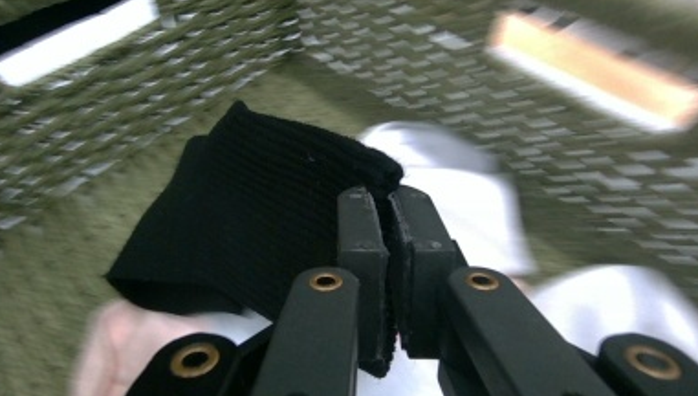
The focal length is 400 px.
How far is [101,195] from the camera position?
0.228 meters

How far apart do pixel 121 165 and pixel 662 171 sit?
0.278 metres

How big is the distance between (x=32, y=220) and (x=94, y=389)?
0.370ft

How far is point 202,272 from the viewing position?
0.166m

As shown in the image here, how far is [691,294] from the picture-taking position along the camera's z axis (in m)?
0.185

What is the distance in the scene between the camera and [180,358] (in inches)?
2.24

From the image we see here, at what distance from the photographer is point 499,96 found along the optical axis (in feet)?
0.643

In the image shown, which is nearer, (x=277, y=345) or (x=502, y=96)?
(x=277, y=345)

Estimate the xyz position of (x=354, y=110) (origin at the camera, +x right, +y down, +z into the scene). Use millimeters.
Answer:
(4, -57, 259)

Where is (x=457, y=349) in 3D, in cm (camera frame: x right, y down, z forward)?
(1.9, 2.7, 7.1)

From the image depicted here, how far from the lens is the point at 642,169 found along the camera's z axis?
0.167 metres

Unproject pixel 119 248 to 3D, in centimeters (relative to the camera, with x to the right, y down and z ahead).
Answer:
(-12.0, 2.6, 20.8)

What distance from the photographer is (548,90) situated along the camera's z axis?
0.573 feet

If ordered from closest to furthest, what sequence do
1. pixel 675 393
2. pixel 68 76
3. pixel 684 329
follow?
pixel 675 393 → pixel 684 329 → pixel 68 76

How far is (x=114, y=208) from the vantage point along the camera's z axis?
22.3 cm

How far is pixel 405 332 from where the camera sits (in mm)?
80

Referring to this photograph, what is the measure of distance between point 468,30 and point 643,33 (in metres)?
0.071

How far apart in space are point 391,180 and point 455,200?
3.84 inches

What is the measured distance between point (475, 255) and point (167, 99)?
0.648 feet

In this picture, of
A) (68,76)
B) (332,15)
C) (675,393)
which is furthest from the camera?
(332,15)

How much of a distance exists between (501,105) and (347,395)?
0.598 feet

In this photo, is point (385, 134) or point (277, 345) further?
point (385, 134)

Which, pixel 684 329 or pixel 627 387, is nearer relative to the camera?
pixel 627 387
